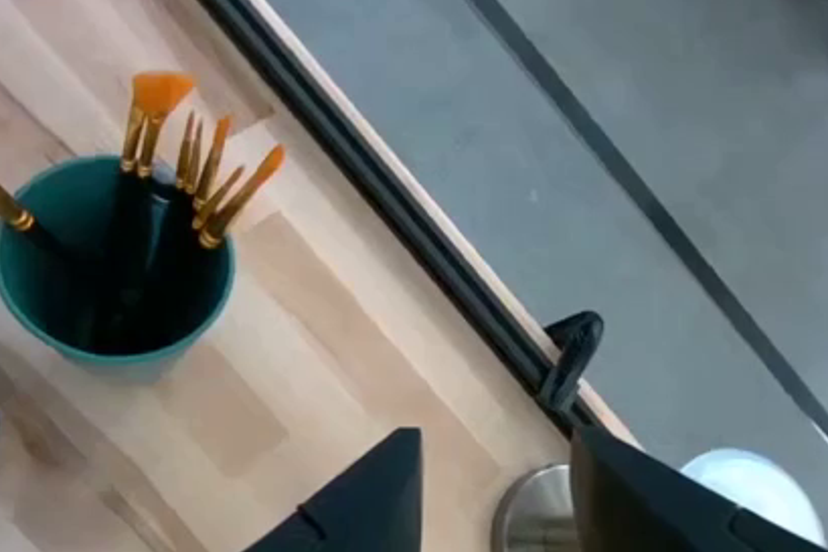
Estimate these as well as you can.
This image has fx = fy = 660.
> how far away is the cup from the camera in this shot
I need it in cm.
approx. 27.9 centimeters
> lateral delta fingertips to the cup
I need it in cm.
18.1 centimeters to the left
